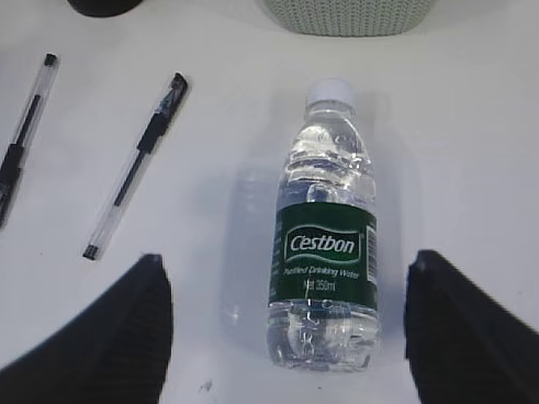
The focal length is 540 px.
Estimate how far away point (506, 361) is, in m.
0.08
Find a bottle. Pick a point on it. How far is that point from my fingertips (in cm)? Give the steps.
Where the fingertips would meet: at (284, 268), depth ≈ 12.1 cm
Bottle: at (323, 304), depth ≈ 27.5 cm
Forward = object depth − fingertip depth = 27.5 − 12.1 = 15.4 cm
Right of the fingertips ≈ 1.8 cm
Down from the fingertips ≈ 5.1 cm
Distance = √(forward² + right² + down²) = √(15.4² + 1.8² + 5.1²) = 16.3 cm
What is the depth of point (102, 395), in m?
0.08
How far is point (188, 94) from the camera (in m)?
0.41
